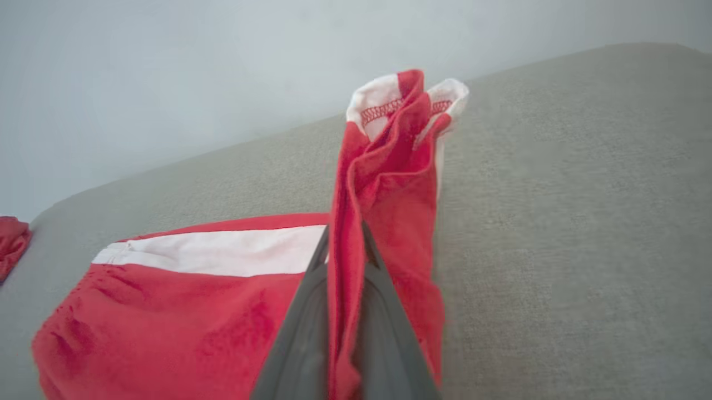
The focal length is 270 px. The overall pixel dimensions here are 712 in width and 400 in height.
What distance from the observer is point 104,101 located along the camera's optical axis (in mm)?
491

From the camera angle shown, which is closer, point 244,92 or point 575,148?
point 575,148

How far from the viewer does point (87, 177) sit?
65.3cm

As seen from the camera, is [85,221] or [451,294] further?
[85,221]

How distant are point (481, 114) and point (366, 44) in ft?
0.818

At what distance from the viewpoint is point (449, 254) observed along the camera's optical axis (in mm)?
174

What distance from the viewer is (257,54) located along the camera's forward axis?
0.421m

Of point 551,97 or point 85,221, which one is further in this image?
point 85,221

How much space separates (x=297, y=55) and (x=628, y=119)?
0.417 meters

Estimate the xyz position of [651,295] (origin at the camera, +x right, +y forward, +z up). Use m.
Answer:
(0.148, 0.129, -0.037)

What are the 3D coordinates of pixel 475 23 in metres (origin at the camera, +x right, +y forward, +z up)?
(0.167, 0.373, 0.281)

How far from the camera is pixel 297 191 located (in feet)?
0.859

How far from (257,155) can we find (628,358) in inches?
14.65

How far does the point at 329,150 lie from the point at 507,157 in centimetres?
17.1

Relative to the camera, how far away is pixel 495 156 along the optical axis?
0.211 metres

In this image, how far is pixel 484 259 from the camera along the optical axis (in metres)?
0.166

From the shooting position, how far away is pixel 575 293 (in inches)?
5.53
